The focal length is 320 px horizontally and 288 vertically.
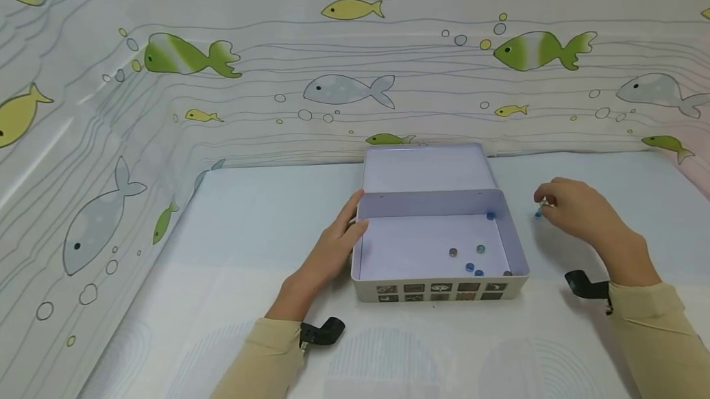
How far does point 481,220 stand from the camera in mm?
562

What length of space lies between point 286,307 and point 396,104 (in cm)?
42.8

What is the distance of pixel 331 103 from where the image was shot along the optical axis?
605 millimetres

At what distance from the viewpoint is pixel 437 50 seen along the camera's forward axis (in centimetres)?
51.6

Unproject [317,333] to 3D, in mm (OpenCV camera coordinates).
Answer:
(-46, 192, 429)

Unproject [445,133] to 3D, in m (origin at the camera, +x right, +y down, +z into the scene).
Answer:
(0.186, -0.151, 0.640)

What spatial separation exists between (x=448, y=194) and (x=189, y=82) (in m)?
0.50

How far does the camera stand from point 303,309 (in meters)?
0.44

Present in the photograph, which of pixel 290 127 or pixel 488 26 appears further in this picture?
pixel 290 127

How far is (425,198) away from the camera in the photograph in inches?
22.35

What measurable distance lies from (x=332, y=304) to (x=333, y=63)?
1.425ft

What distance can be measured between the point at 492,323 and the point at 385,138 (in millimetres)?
428

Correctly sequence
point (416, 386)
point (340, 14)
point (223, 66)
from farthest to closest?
point (223, 66) → point (340, 14) → point (416, 386)

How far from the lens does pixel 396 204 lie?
0.57 meters

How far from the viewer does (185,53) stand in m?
0.54

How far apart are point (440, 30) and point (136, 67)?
45.8 centimetres

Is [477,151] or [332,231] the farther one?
[477,151]

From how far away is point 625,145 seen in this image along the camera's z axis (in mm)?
627

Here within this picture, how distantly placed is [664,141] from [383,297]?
2.256 ft

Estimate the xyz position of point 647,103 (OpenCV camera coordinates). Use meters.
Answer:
(0.575, -0.212, 0.563)

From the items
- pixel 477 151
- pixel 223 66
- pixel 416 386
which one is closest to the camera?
pixel 416 386

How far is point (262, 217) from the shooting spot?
0.63m

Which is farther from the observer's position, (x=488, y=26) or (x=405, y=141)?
(x=405, y=141)
